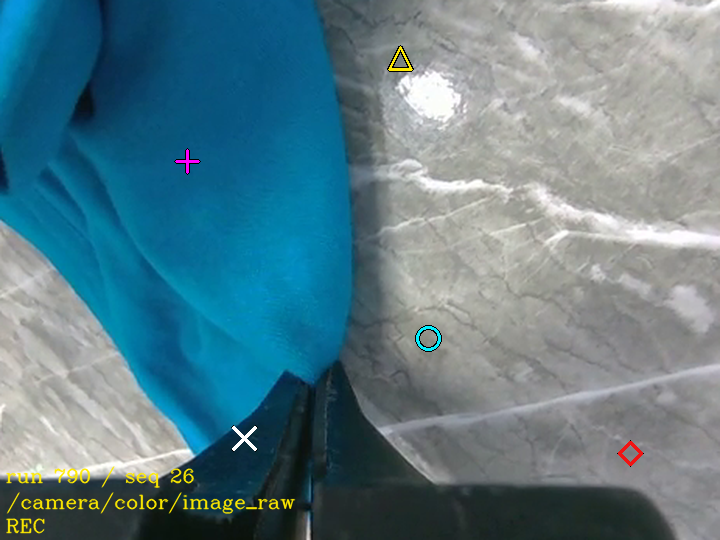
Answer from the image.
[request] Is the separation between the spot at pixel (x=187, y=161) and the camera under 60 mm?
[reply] No.
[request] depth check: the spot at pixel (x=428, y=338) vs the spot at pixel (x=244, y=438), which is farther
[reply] the spot at pixel (x=428, y=338)
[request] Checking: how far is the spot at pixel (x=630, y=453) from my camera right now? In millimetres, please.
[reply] About 120 mm from the camera.
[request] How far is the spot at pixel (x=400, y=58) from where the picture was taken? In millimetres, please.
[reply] Maybe 113 mm.
